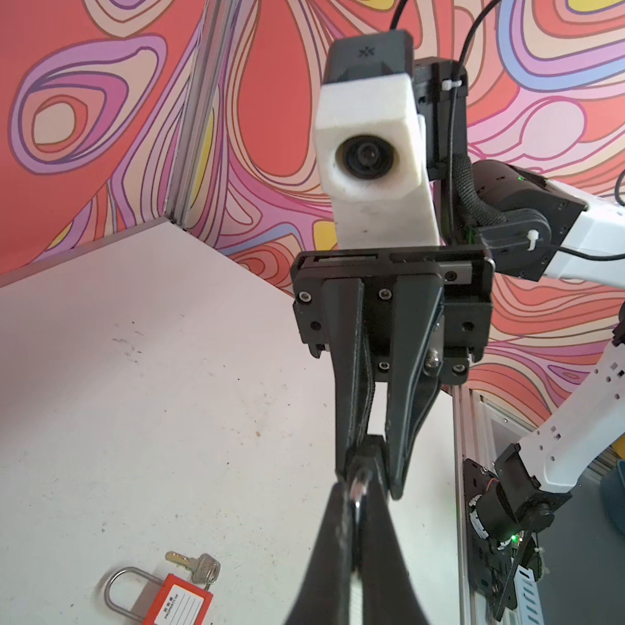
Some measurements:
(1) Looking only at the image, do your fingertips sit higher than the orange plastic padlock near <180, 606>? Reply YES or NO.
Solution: YES.
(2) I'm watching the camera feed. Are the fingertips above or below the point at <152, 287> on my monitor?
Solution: In the photo, the fingertips are below the point at <152, 287>.
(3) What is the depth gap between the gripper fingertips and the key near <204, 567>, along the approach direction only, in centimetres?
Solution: 14.2 cm more.
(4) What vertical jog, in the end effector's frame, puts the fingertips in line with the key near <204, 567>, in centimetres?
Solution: Go 28.4 cm down.
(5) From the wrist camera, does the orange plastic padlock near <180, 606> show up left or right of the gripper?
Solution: Pretty sure it's left.
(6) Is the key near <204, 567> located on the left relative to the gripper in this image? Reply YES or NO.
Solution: YES
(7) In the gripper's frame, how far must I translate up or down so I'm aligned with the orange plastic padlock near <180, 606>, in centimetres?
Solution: Move the gripper 26.6 cm down.
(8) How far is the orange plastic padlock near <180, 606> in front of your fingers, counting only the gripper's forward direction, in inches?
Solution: About 4.0 in along the axis.
